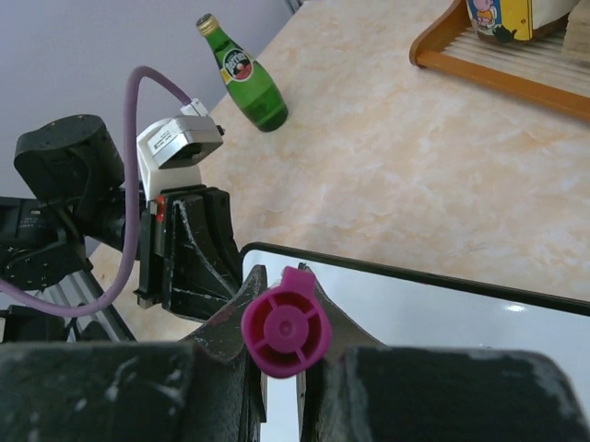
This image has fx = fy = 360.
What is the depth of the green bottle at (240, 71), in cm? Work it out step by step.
True size ~ 5.3 cm
Endpoints: (225, 82), (255, 61)
Size in pixels = sqrt((255 - 225)**2 + (82 - 61)**2) = 37 px
Distance from the camera = focal length * true size / size in pixels = 360 * 5.3 / 37 = 51.6 cm
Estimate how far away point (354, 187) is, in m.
0.451
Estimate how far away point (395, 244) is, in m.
0.385
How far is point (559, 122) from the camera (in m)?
0.365
